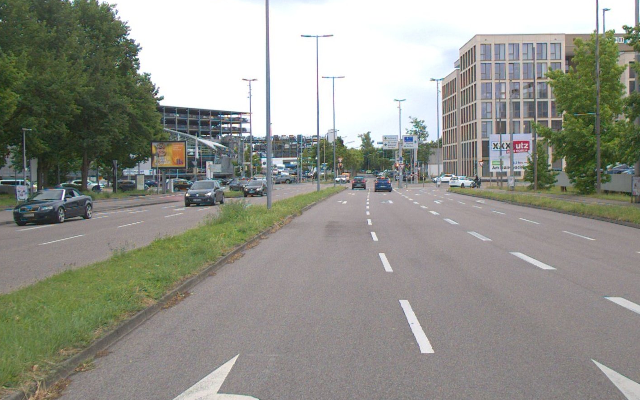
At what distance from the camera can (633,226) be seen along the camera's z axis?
21915 mm

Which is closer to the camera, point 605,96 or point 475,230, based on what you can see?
point 475,230

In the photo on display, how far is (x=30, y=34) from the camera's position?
5268 cm

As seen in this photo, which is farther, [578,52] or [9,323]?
[578,52]

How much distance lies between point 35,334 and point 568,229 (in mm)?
18250

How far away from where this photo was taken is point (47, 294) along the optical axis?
799 centimetres

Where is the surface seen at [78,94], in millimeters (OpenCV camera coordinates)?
(-17159, -7152, 52509)

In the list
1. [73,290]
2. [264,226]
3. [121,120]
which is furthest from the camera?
[121,120]

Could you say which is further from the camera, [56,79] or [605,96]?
[56,79]

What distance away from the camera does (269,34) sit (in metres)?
28.6

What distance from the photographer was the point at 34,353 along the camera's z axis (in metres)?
5.46

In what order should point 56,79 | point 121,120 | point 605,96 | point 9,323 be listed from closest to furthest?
point 9,323
point 605,96
point 56,79
point 121,120

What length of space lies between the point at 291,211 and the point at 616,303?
65.3 feet

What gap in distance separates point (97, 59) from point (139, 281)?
6083 cm

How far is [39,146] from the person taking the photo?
53.9 metres

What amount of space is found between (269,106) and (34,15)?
3341cm

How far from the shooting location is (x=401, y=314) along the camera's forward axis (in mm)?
8141

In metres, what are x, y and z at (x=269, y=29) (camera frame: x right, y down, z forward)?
(-1.99, -6.41, 28.66)

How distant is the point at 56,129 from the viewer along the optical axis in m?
53.6

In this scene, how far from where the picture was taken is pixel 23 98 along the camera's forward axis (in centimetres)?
4920

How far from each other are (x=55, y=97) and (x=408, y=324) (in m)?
47.3

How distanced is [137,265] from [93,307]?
371cm

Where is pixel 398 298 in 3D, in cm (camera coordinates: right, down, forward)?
(98, 118, 914)
